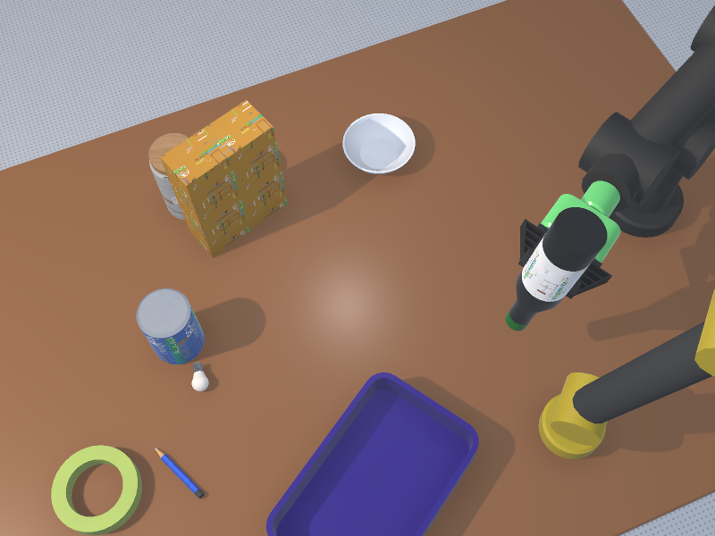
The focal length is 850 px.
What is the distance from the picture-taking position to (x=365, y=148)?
1.39 m

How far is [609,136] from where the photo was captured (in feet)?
3.64

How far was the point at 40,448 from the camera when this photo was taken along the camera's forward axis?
3.876 ft

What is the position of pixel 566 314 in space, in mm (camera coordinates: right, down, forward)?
(309, 68, 1256)

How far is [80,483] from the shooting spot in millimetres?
1157

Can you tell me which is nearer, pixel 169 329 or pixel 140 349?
pixel 169 329

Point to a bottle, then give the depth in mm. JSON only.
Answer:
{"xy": [557, 263], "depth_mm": 946}

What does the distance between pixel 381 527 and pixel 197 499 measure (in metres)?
0.25

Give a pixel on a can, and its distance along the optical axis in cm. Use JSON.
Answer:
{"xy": [171, 326], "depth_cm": 114.1}

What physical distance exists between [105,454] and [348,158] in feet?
1.88

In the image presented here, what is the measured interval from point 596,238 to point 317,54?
1.86 meters

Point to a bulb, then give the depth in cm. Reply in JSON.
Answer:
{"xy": [199, 378], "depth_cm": 119.8}

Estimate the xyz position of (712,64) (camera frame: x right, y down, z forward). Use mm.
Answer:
(453, -259, 1082)

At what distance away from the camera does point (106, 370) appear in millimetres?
1232

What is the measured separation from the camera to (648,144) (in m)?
1.10

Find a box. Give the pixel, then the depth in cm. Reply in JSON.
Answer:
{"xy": [227, 177], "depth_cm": 118.0}

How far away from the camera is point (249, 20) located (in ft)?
8.86

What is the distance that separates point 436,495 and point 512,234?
16.64 inches

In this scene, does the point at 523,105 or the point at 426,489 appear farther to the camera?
the point at 523,105

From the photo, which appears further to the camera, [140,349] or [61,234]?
[61,234]

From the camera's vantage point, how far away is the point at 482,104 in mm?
1435
